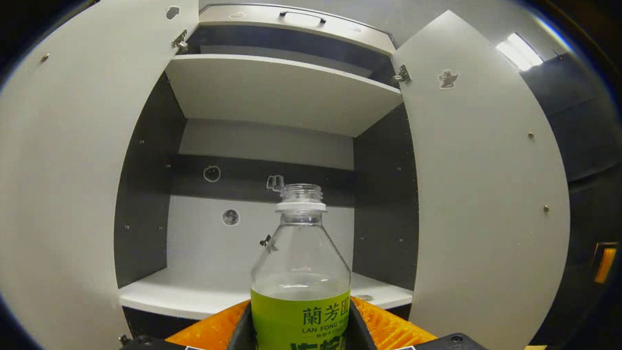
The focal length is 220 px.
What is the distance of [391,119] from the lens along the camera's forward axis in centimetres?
45.6

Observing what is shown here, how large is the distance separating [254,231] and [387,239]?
0.952 feet

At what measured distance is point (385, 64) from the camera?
471 mm

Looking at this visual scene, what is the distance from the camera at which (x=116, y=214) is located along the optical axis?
0.655ft

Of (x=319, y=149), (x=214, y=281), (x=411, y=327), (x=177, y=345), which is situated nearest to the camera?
(x=177, y=345)

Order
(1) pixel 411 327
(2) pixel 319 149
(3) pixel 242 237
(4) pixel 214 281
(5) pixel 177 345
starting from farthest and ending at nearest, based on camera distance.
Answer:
(2) pixel 319 149
(3) pixel 242 237
(4) pixel 214 281
(1) pixel 411 327
(5) pixel 177 345

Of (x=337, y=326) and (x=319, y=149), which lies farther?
(x=319, y=149)

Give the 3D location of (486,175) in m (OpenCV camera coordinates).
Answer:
(0.222, -0.010, 0.215)

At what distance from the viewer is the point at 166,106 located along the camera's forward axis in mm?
339

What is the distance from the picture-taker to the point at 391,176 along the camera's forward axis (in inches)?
16.85

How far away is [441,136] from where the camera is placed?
30.1cm

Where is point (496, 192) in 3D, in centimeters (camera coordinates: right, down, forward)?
(22.5, 1.3, 19.7)

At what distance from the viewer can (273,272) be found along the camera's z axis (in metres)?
0.101

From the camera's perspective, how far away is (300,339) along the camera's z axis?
80 millimetres

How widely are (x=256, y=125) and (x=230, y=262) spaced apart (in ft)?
1.250

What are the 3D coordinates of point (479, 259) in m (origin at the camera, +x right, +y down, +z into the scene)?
(0.213, 0.108, 0.197)

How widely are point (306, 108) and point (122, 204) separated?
41.2 cm

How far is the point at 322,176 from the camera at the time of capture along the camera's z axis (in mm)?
556

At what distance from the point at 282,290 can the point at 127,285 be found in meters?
0.309

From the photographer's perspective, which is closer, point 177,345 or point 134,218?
point 177,345

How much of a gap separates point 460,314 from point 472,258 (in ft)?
0.302

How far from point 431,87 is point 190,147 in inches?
20.87

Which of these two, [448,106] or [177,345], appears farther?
[448,106]
